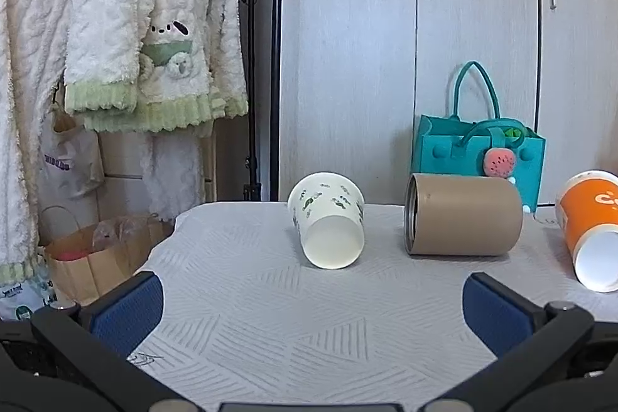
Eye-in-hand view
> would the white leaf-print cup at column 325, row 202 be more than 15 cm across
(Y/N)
N
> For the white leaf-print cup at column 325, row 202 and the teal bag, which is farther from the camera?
the teal bag
